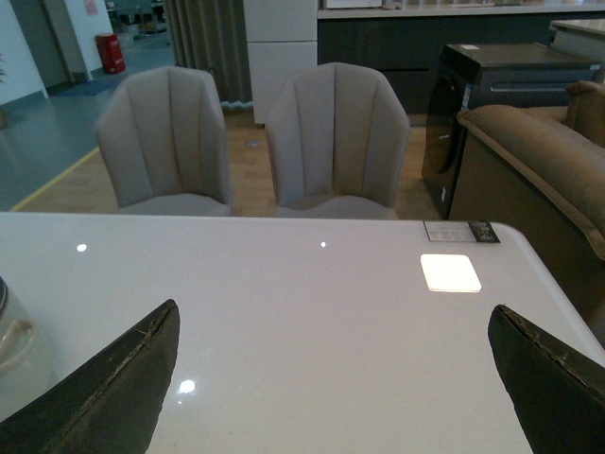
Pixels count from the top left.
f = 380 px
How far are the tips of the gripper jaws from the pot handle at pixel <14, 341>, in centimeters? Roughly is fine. ~43 centimeters
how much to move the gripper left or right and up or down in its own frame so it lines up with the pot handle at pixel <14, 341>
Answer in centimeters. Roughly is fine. 31 centimeters left / 22 centimeters down
